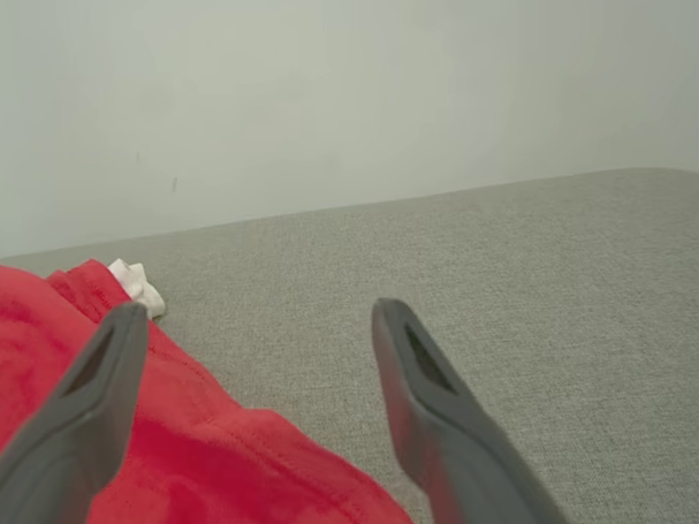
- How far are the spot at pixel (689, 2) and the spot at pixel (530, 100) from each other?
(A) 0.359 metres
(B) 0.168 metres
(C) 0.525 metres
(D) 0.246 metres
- B
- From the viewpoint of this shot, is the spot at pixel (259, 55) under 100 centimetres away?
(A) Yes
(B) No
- A
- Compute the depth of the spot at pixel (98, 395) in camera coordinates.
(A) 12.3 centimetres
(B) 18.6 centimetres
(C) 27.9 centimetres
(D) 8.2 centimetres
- D
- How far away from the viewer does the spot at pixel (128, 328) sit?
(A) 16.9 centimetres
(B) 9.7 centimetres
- B
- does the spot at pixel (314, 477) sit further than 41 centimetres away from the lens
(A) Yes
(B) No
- B
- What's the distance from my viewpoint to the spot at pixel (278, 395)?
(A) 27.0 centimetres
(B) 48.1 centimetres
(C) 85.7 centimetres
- A
